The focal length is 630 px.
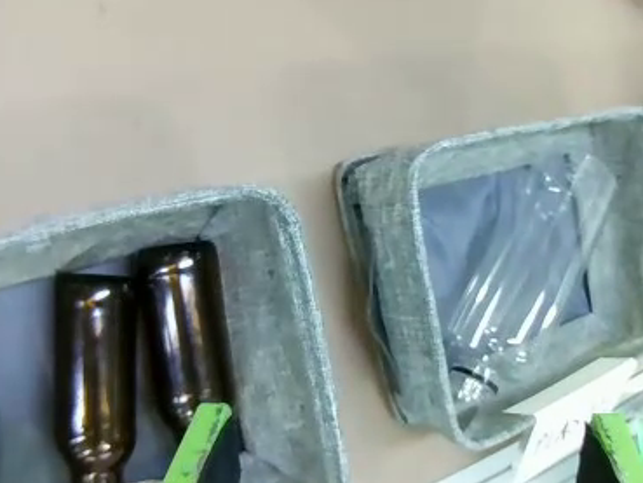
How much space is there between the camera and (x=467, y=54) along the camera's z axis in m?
0.550

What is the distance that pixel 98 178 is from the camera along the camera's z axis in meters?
0.420

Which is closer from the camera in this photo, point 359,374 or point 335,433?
point 335,433

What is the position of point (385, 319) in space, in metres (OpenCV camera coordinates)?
(0.047, 0.057, 0.458)

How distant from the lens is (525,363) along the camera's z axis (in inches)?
21.22

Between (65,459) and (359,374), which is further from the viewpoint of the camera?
(359,374)

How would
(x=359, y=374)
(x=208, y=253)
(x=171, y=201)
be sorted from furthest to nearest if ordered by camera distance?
(x=359, y=374) > (x=208, y=253) > (x=171, y=201)

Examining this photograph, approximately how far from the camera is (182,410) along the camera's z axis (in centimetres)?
35.6

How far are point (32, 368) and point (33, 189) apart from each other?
120 mm

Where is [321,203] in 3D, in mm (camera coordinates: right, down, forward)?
(0, -30, 485)

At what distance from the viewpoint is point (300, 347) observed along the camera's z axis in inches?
14.84

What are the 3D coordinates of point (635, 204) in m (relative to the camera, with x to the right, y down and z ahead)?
(0.295, -0.037, 0.546)

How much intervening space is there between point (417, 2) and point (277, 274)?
0.299 meters

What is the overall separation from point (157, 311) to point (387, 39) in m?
0.305

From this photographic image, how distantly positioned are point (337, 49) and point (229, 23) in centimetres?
9.1

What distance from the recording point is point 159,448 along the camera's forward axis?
16.38 inches

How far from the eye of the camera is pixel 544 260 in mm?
565

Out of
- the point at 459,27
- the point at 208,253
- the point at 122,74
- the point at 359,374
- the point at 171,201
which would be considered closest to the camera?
the point at 171,201

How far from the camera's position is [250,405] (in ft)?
1.405

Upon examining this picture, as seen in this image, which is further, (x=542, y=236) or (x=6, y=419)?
(x=542, y=236)

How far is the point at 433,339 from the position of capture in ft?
1.334

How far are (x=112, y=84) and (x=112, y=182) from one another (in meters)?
0.070

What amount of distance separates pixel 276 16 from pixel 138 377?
0.290 meters
